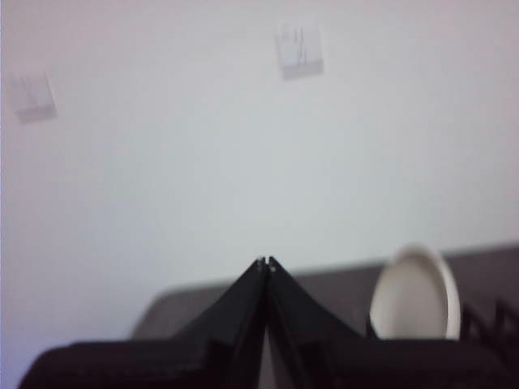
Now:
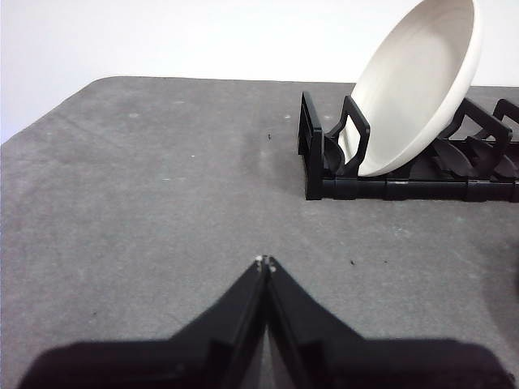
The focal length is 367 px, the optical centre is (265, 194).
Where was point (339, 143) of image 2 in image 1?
hidden
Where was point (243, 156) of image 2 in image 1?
out of view
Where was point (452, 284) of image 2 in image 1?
out of view
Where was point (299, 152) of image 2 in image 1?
hidden
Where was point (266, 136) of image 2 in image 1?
hidden
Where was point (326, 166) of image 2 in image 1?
out of view
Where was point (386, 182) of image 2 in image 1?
out of view
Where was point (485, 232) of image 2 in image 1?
out of view
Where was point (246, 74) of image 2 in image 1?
hidden
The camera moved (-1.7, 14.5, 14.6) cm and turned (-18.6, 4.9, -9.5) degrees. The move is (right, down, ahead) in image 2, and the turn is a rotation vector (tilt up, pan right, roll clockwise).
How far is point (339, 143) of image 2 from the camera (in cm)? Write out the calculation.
Match in image 1: hidden, so can't triangulate
Depth ≈ 44.8 cm
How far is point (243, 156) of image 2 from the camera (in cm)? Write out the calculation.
Match in image 1: out of view, so can't triangulate
Depth ≈ 45.4 cm
